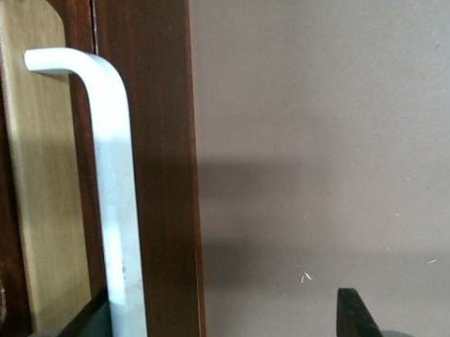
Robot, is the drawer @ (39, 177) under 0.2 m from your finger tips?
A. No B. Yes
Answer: B
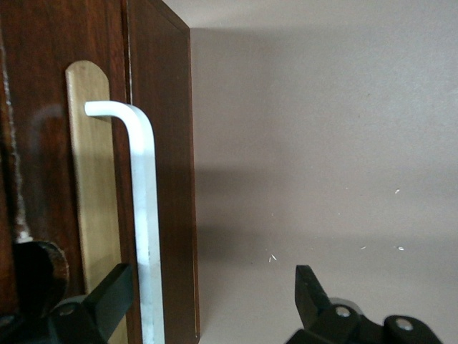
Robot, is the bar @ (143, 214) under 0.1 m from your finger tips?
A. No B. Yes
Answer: B
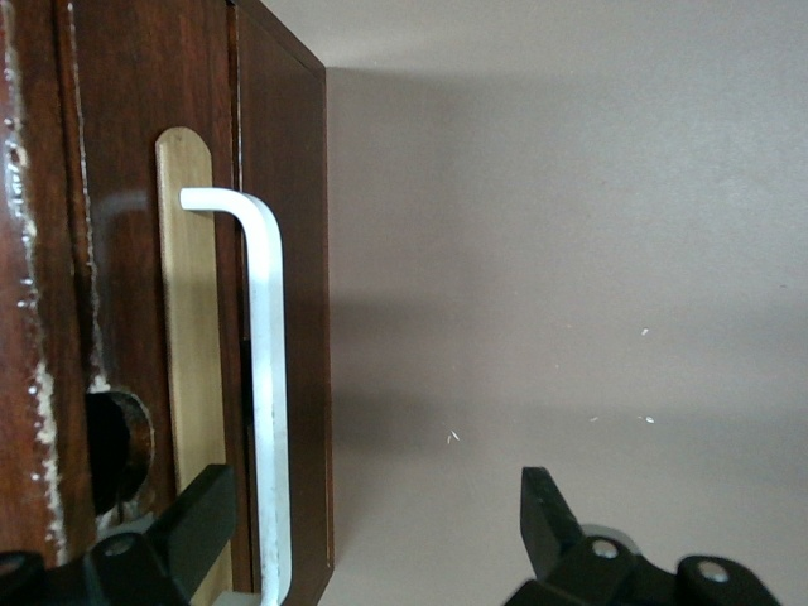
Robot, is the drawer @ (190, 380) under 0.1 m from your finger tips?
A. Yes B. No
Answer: A
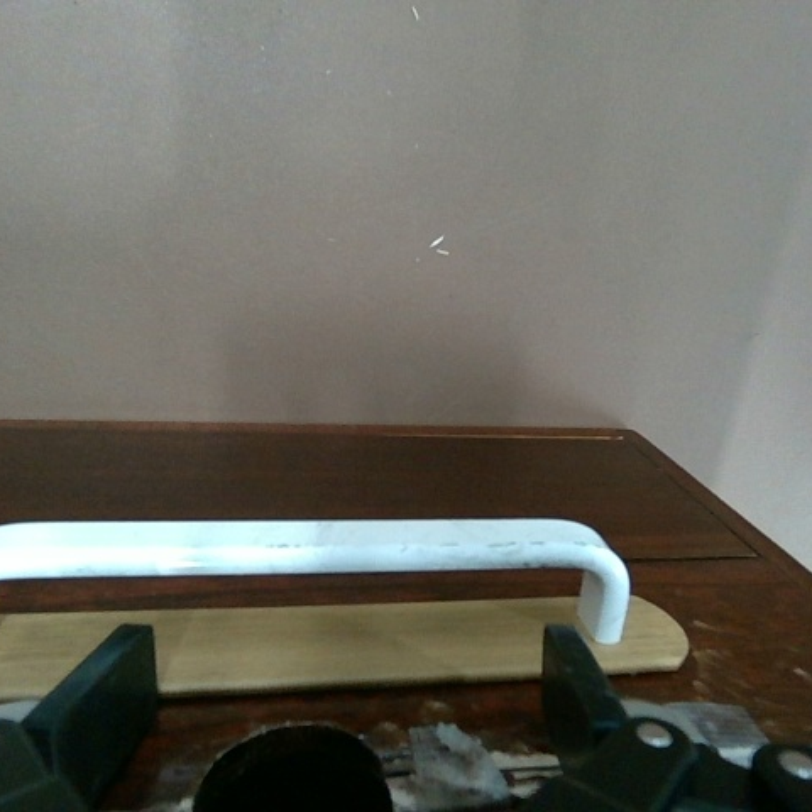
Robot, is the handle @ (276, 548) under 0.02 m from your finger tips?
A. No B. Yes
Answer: A
